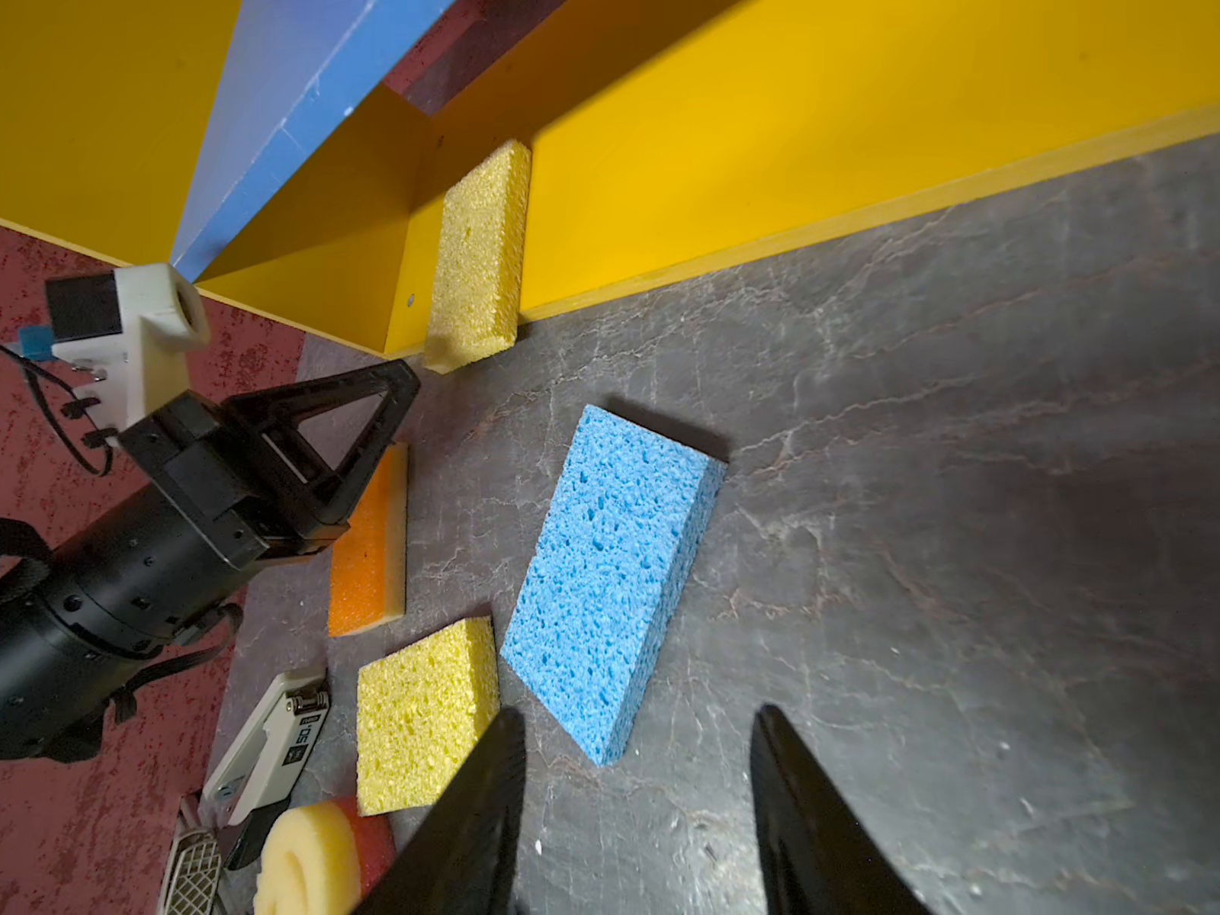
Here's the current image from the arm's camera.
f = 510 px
Give me a length estimate for the blue sponge at <631, 506>.
about 11.8 centimetres
Along the viewing direction, how far away is the yellow sponge at <483, 220>?
about 31.1 centimetres
Order the blue sponge at <631, 506> and the orange sponge at <367, 579> by distance to the camera: which is closest?
the blue sponge
